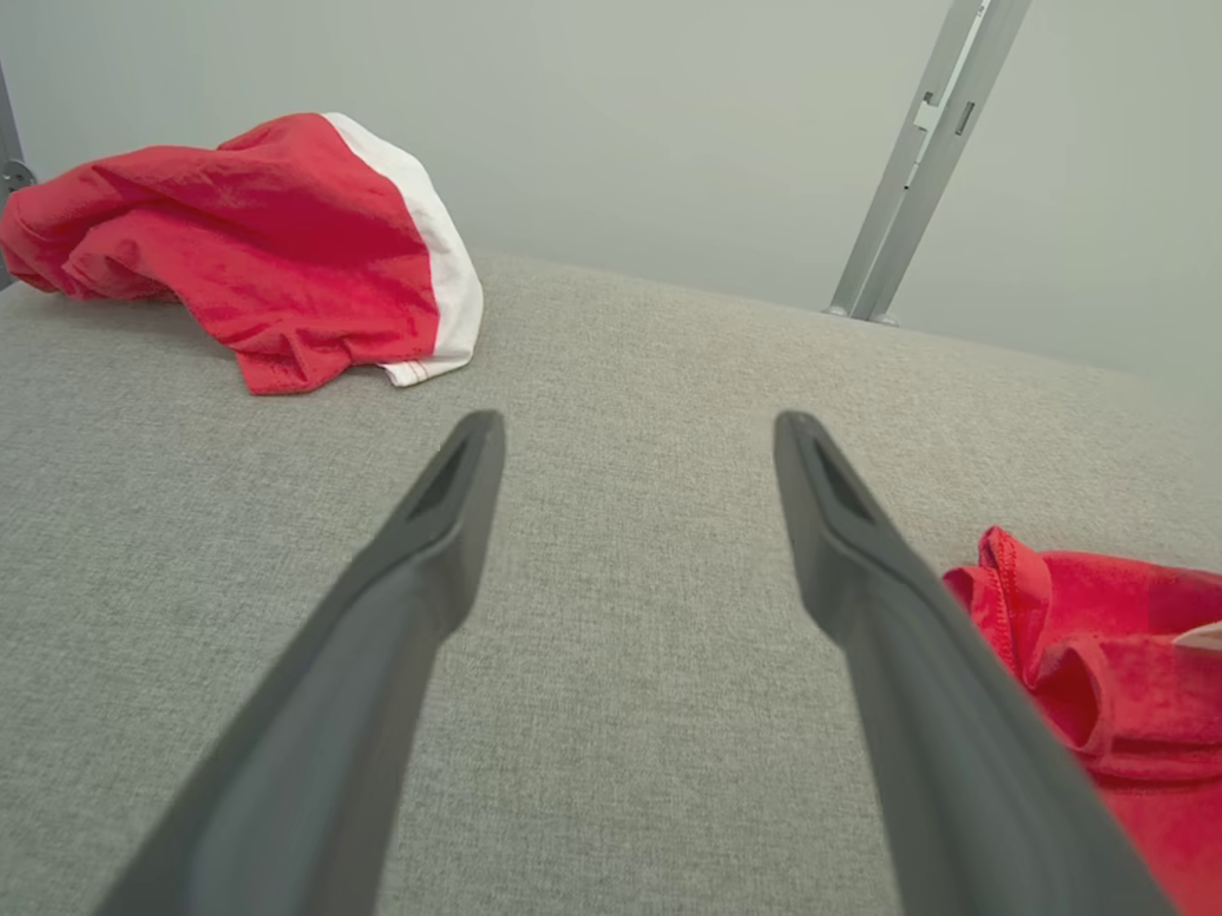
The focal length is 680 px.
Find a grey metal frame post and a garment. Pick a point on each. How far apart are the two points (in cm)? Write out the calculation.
Grey metal frame post: at (933, 122), depth: about 73.1 cm
Garment: at (281, 229), depth: about 32.4 cm
Offset across the image: about 55.4 cm
Depth offset = 73.1 - 32.4 = 40.7 cm
Distance = sqrt(offset across the image^2 + depth offset^2) = sqrt(55.4^2 + 40.7^2) = 68.7 cm
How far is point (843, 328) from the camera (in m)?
0.498
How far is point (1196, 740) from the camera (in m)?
0.224
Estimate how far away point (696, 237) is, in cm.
80.1
